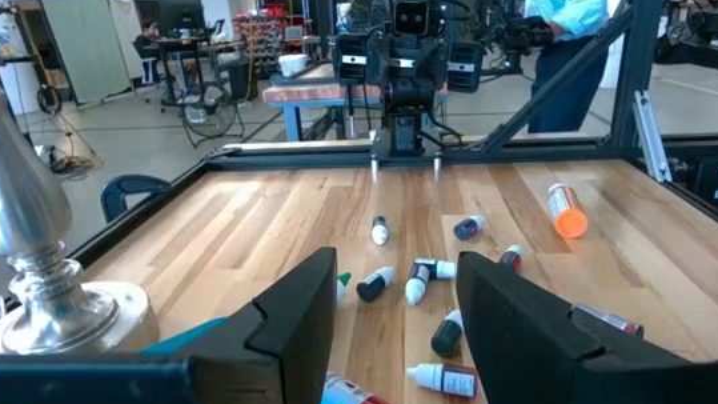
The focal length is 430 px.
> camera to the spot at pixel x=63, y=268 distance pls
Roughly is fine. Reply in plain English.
Looking through the camera, the spot at pixel x=63, y=268 is about 33 cm away.
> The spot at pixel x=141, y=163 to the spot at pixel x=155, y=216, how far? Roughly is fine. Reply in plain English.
The spot at pixel x=141, y=163 and the spot at pixel x=155, y=216 sit about 320 cm from each other.
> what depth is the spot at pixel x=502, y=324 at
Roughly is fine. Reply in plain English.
From the lens, the spot at pixel x=502, y=324 is about 8 cm away.
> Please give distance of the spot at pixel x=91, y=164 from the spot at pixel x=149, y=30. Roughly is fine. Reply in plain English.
distance from the spot at pixel x=91, y=164 to the spot at pixel x=149, y=30 is roughly 197 cm
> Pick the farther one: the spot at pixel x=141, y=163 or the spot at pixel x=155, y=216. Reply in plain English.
Looking at the spot at pixel x=141, y=163 and the spot at pixel x=155, y=216, the one further back is the spot at pixel x=141, y=163.
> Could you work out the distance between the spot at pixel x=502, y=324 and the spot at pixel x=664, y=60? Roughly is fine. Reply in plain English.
The spot at pixel x=664, y=60 lies at a distance from the spot at pixel x=502, y=324 of about 109 cm.
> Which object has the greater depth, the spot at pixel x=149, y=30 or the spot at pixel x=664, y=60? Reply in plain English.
Between the spot at pixel x=149, y=30 and the spot at pixel x=664, y=60, the object deeper in the scene is the spot at pixel x=149, y=30.
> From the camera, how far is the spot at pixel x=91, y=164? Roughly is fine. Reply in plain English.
From the lens, the spot at pixel x=91, y=164 is about 358 cm away.
